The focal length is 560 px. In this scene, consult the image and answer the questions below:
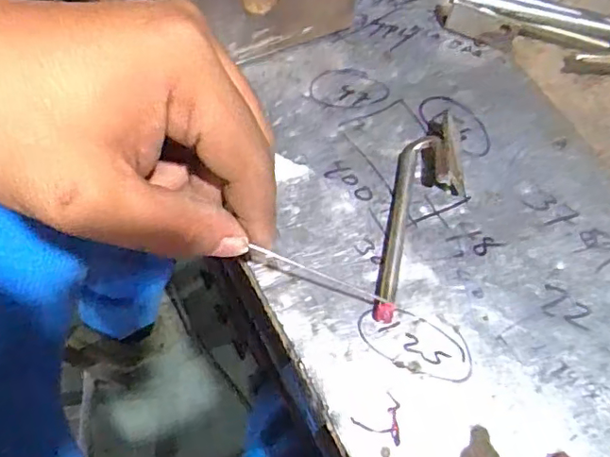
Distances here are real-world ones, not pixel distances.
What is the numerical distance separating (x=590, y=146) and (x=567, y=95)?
0.04 meters

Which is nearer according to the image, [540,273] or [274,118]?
[540,273]

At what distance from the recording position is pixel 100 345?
0.81 meters

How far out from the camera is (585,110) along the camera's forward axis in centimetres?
31.2

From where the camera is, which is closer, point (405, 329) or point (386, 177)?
point (405, 329)

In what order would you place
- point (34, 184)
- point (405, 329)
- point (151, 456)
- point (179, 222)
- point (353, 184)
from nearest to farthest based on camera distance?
point (34, 184), point (179, 222), point (405, 329), point (353, 184), point (151, 456)

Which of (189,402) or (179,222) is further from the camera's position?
(189,402)

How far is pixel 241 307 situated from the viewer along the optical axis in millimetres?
1028

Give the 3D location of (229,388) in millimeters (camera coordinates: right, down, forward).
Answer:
(-131, 279, 972)

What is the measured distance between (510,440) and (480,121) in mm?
166

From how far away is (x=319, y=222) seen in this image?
28.3cm

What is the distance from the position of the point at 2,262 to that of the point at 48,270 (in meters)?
0.03

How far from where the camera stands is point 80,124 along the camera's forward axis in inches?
6.57

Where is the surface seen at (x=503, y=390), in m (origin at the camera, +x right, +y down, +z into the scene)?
(0.088, 0.072, 0.247)

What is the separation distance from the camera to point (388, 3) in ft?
1.12

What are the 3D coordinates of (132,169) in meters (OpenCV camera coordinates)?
(-0.057, -0.020, 0.185)

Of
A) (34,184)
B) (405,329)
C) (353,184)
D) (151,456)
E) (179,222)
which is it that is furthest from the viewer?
(151,456)

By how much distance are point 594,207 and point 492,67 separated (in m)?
0.10

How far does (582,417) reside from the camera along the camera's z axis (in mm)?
243

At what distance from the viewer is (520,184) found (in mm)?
291

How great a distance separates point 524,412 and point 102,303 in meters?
0.65

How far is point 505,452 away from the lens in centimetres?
23.6

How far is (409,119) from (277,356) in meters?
0.73
